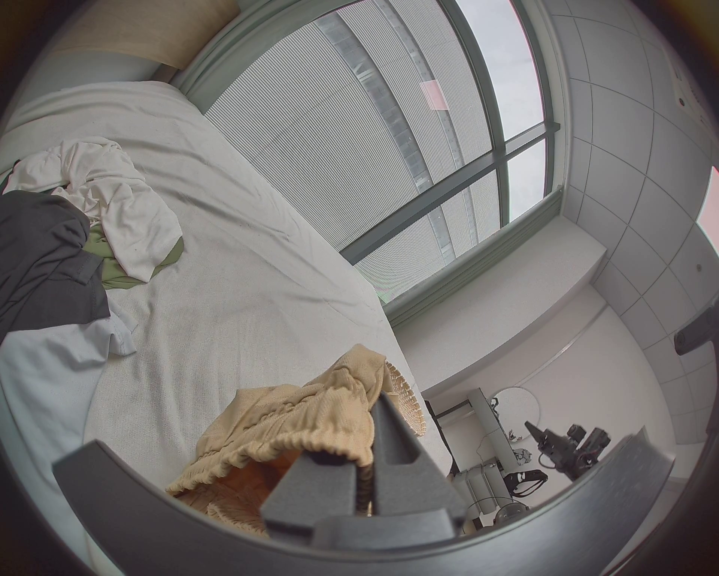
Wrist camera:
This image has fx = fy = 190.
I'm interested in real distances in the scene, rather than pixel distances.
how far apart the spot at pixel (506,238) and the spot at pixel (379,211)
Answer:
1.42 m.
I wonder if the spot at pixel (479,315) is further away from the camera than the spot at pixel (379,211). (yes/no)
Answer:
Yes.
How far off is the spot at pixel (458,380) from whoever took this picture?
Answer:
2.00 m.
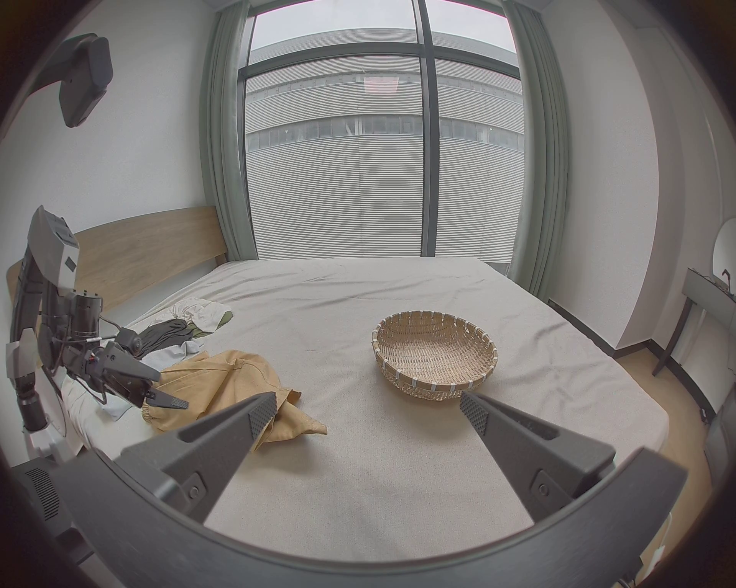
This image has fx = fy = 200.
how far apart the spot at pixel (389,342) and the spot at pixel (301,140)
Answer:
1.51 m.
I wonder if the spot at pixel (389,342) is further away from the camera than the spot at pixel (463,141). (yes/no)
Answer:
No.
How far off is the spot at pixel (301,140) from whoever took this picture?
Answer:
1.17 m.
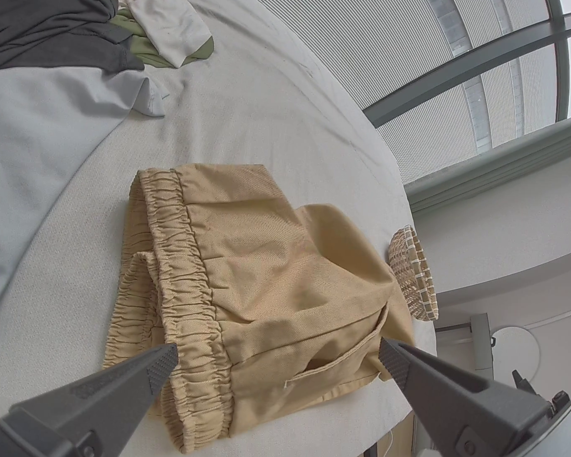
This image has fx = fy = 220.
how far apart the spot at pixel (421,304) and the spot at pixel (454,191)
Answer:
1.68 m.
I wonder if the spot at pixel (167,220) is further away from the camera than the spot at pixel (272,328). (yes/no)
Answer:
Yes.
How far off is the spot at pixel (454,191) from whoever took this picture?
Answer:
1.59 m.
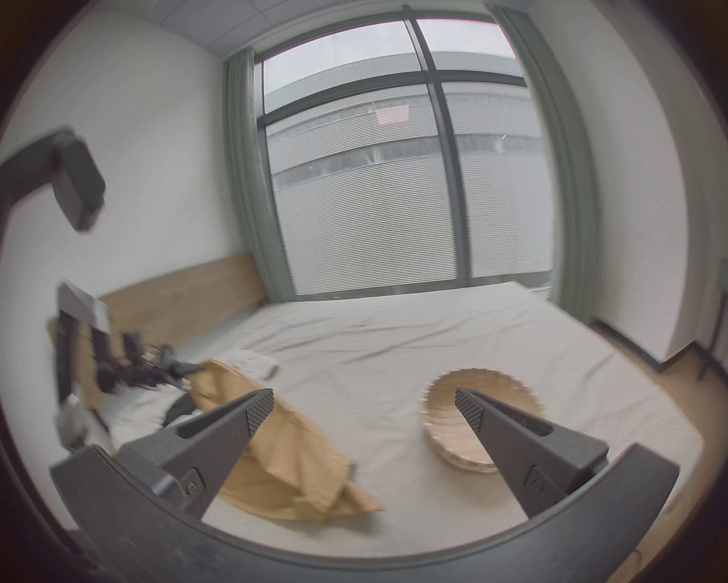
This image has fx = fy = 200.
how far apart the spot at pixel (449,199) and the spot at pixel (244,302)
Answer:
1.69 m.
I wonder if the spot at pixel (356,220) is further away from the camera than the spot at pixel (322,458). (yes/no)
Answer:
Yes.
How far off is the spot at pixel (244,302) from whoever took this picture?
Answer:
1.35 m.
